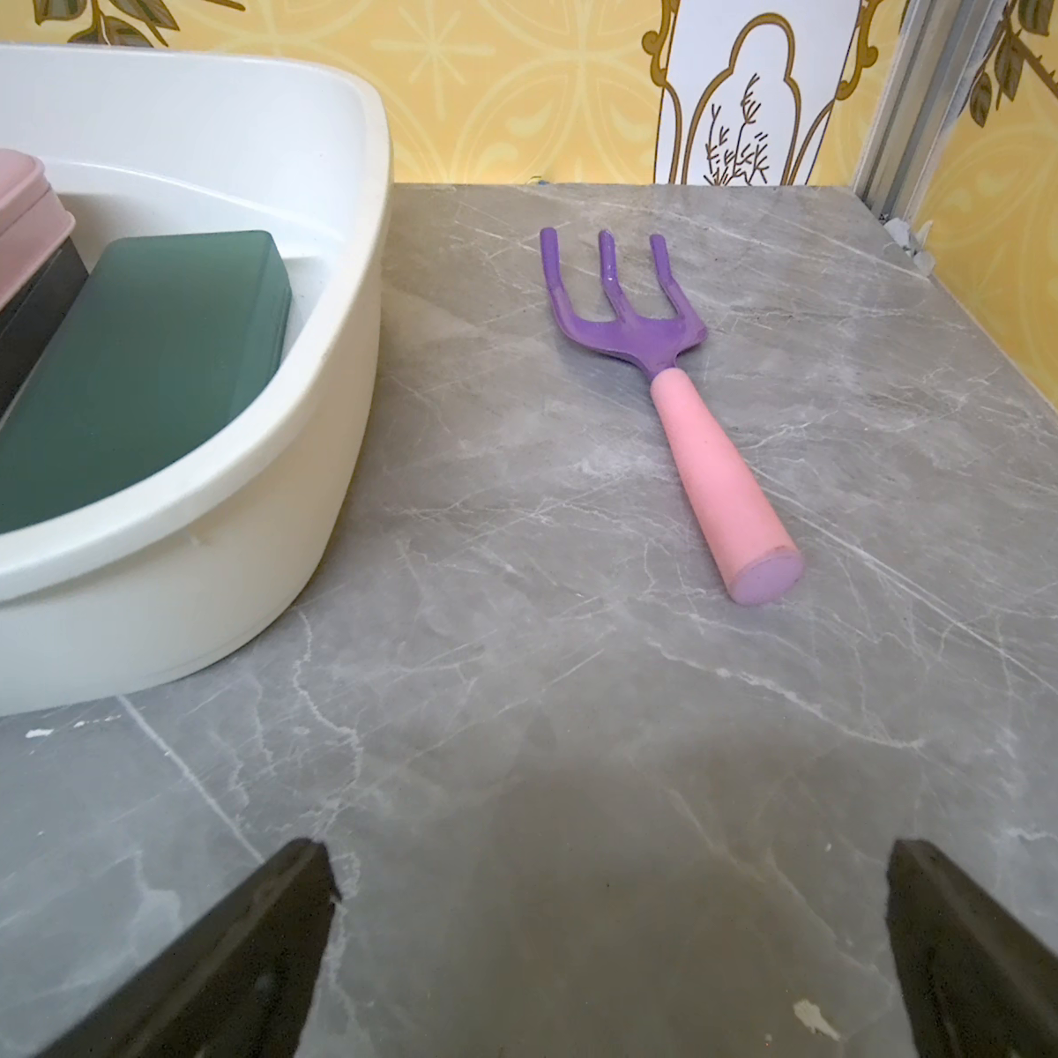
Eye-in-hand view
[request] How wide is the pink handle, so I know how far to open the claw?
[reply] 0.023 m
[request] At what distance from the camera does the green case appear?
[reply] 0.217 m
